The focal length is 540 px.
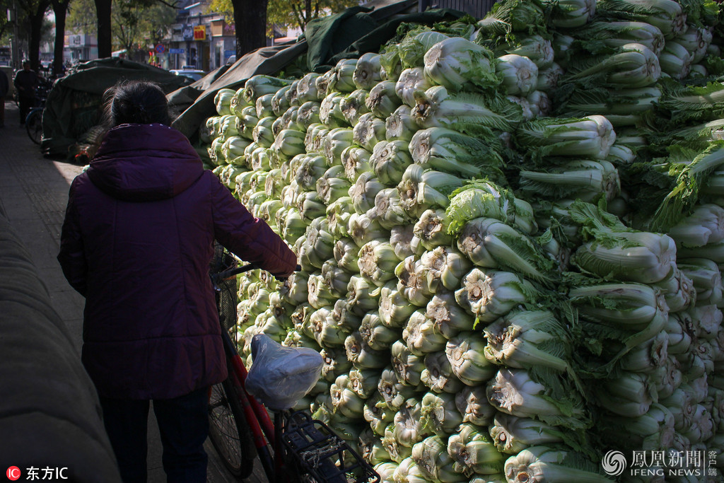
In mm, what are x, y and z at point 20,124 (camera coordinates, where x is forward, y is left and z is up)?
(17000, 10797, 3715)

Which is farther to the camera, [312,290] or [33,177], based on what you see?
[33,177]

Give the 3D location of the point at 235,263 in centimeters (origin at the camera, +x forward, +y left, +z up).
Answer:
(310, 73, -13)

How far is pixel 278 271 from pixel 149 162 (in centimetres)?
79

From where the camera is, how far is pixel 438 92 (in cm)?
262

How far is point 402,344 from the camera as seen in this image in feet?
8.79

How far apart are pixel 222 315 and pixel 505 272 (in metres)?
1.64

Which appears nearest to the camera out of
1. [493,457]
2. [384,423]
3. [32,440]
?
[32,440]

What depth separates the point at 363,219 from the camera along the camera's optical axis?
9.68 feet

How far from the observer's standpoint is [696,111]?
2.80m

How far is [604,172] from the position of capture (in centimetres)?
254

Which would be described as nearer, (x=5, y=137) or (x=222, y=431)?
(x=222, y=431)

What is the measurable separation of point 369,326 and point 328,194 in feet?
2.95

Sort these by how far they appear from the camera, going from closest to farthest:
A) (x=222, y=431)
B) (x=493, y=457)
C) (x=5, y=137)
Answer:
(x=493, y=457) < (x=222, y=431) < (x=5, y=137)

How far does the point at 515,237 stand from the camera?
2.27 metres

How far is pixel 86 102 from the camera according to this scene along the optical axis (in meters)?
11.0

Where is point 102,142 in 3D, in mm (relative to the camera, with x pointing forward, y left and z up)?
(2291, 1108, 422)

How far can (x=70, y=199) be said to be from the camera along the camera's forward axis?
7.37 ft

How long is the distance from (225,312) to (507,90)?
78.8 inches

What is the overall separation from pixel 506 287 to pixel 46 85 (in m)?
20.9

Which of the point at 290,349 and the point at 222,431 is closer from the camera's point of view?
the point at 290,349

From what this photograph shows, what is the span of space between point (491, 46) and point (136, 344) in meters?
2.46

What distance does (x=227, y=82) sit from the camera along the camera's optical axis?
5773 millimetres
